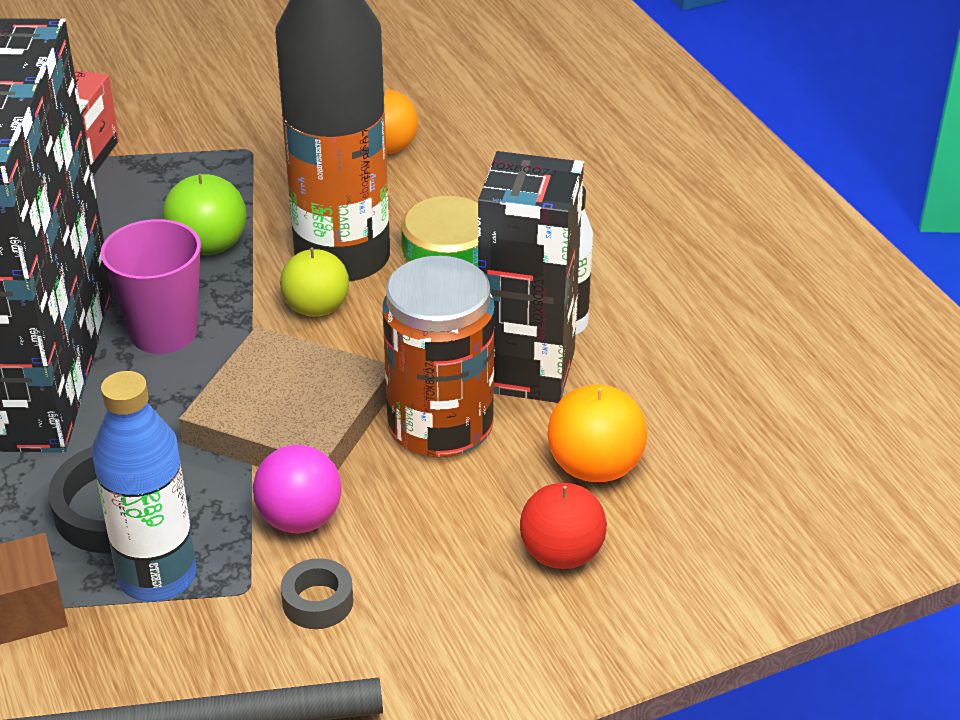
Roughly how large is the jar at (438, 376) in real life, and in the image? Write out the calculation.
Real span ≈ 16.0 cm
Opposite edges: (438, 256), (438, 456)
Apparent span = 456 − 256 = 200 px
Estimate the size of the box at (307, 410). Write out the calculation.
Real span ≈ 13.5 cm
Opposite edges: (209, 382), (367, 427)
Apparent span = √((367 − 209)² + (427 − 382)²) = 164 px
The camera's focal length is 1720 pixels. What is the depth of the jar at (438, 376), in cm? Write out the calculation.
Depth = focal length × real span / apparent span = 1720 × 16.0 / 200 = 137.6 cm
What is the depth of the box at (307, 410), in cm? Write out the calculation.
Depth = focal length × real span / apparent span = 1720 × 13.5 / 164 = 141.6 cm
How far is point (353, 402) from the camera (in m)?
1.38
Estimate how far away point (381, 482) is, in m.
1.35
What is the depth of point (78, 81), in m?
1.66
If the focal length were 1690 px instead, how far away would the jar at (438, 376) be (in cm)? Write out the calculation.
Depth = focal length × real span / apparent span = 1690 × 16.0 / 200 = 135.2 cm
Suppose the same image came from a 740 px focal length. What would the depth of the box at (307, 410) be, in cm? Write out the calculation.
Depth = focal length × real span / apparent span = 740 × 13.5 / 164 = 60.9 cm
